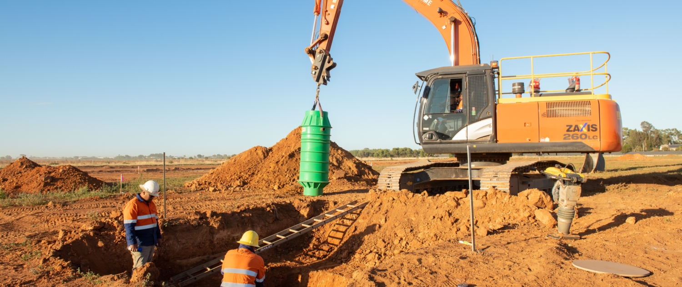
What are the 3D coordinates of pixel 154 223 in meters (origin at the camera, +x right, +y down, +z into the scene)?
(-2.77, 1.19, 6.12)

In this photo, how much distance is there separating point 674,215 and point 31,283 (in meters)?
10.5

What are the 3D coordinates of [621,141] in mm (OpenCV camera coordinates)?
(5924, -43, 8688)

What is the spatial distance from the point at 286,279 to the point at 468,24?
732cm

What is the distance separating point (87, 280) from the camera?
17.7 feet

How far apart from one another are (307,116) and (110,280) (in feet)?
22.2

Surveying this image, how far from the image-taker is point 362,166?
1738 cm

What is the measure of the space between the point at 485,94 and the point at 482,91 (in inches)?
4.0

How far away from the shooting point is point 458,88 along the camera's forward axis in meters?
9.47

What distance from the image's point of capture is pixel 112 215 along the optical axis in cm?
758

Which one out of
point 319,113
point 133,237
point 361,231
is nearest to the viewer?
point 133,237

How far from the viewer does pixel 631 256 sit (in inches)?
215

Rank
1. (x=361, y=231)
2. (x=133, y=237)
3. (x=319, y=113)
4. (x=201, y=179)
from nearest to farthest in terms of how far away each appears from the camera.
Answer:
(x=133, y=237), (x=361, y=231), (x=319, y=113), (x=201, y=179)

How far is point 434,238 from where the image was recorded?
24.3ft

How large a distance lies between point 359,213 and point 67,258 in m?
5.36

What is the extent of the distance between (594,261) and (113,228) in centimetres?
757

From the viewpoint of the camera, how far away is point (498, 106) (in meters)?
9.02

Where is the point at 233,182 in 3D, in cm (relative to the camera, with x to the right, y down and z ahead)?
(-386, 141, 1475)

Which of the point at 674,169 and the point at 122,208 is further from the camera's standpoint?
the point at 674,169

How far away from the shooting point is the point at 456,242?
6.57 meters

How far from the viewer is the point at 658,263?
205 inches

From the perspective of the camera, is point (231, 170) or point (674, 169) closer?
point (231, 170)
